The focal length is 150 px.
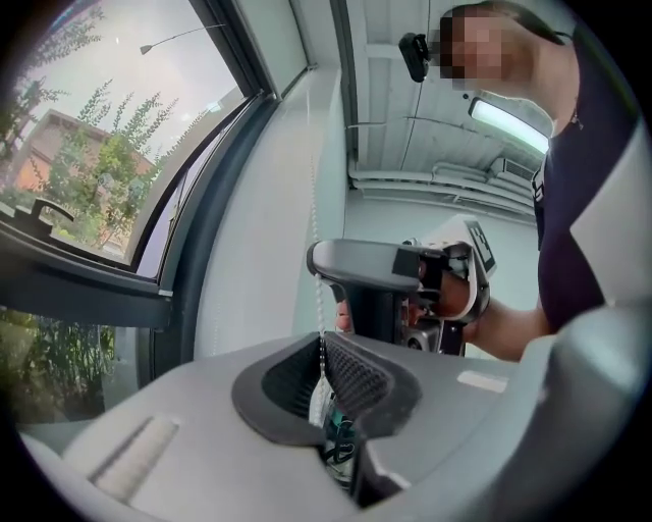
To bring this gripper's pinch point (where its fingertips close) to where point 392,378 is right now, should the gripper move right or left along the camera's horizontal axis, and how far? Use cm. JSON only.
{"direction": "right", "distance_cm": 2.0}

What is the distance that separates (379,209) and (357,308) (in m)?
2.141

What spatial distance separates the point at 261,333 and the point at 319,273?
204mm

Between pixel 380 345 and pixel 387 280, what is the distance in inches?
1.54

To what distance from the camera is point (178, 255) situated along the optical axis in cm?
25.6

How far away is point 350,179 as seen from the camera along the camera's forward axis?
1.883m

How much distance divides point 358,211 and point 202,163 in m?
1.943

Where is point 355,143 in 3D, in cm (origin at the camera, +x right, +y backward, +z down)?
(39.8, -159.7, -141.2)

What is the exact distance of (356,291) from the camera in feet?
0.427

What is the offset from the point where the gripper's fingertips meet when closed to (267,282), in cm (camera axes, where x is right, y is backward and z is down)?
(-10.5, -15.1, -1.1)

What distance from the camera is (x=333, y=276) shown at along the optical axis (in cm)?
9.9

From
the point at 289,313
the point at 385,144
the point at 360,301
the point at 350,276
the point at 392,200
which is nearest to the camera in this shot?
the point at 350,276

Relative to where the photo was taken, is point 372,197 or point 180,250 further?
point 372,197

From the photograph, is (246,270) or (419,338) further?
(246,270)

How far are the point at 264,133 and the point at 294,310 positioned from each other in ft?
1.848

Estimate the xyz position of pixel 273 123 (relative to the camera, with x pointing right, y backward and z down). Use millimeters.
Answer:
(-174, -431, -484)

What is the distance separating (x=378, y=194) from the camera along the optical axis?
6.533 ft

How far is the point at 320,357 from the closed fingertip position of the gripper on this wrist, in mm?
22

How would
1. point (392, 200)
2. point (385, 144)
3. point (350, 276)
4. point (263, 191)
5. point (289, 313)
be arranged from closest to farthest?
point (350, 276) < point (289, 313) < point (263, 191) < point (385, 144) < point (392, 200)

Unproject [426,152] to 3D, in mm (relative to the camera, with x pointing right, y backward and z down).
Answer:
(1268, -1443, -1302)

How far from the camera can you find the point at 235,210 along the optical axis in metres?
0.330

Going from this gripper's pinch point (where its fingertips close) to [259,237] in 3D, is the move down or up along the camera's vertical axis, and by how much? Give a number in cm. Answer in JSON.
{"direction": "up", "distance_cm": 9.7}

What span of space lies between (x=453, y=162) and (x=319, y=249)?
251.1cm

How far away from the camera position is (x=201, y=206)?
29.7cm

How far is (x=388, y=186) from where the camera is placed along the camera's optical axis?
1776mm

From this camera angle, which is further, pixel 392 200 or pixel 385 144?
pixel 392 200

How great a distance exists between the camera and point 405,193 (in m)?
1.944
